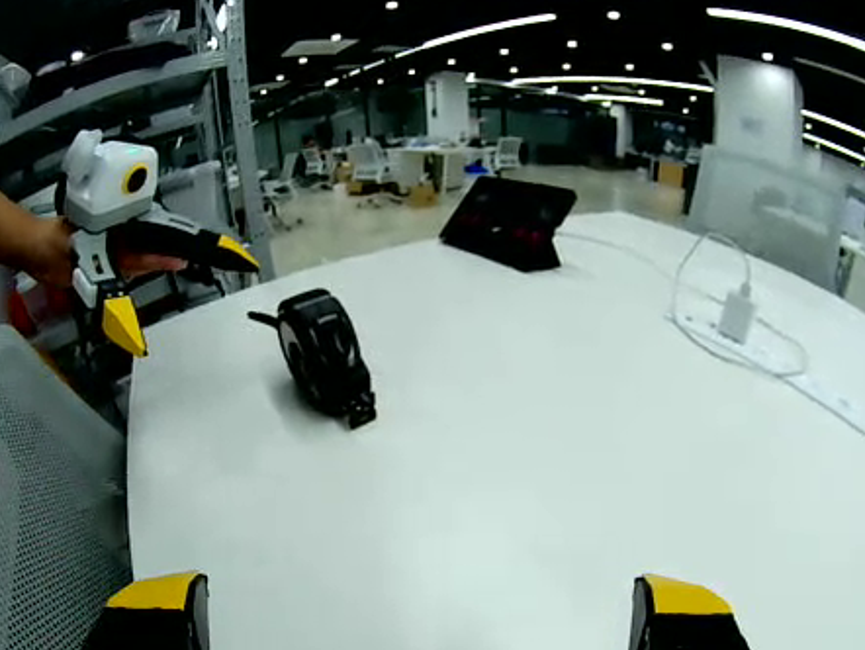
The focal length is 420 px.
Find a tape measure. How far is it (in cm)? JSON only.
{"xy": [327, 349], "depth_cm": 29.3}
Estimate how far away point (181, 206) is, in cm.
97.6
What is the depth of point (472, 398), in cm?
32.6
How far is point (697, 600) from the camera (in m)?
0.078
